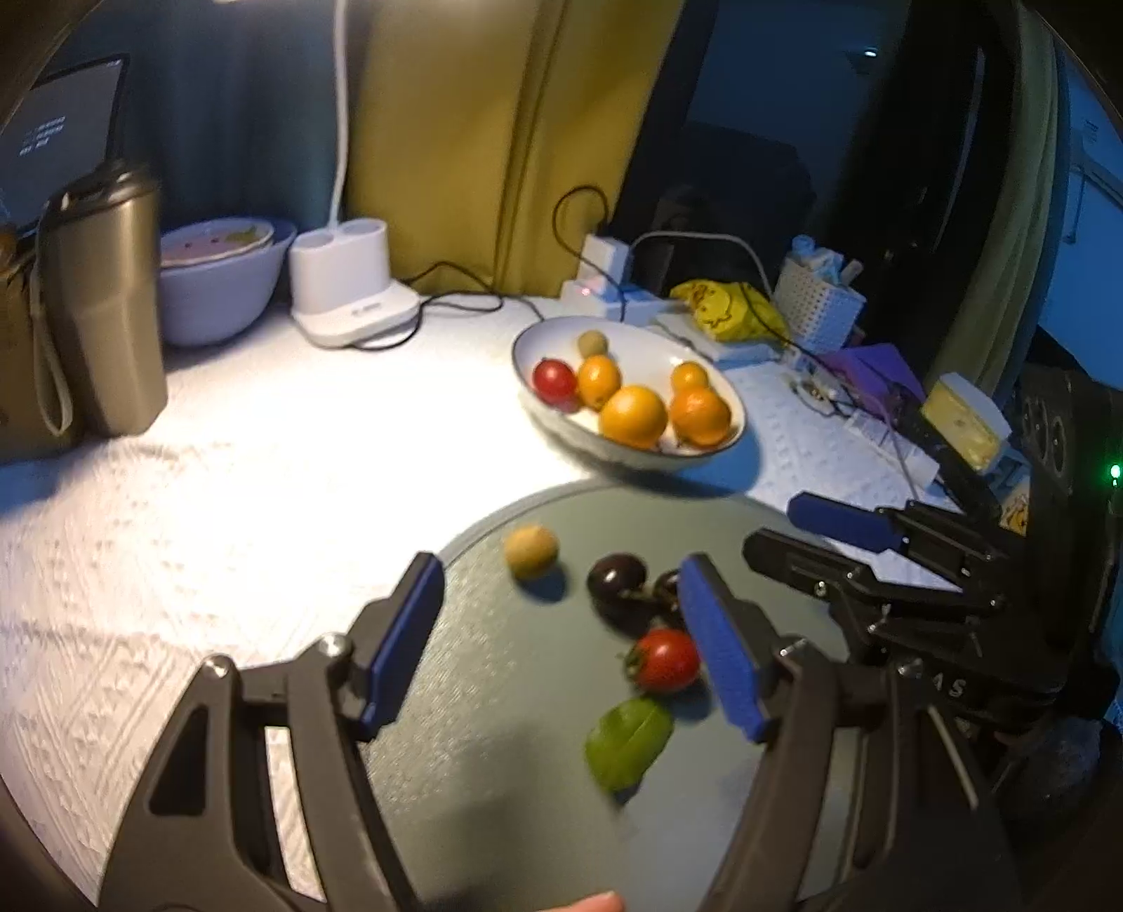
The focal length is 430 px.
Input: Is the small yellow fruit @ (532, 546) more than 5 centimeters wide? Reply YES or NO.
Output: NO
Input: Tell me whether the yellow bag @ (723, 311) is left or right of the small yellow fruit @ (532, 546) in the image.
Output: right
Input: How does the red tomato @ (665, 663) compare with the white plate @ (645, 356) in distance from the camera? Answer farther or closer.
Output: closer
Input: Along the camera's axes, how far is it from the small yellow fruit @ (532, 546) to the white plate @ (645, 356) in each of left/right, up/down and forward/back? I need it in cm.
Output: right: 8.7 centimeters; up: 12.5 centimeters; forward: 18.7 centimeters
